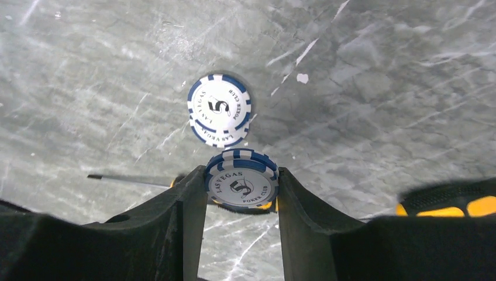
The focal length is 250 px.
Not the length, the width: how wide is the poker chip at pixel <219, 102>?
3.9 cm
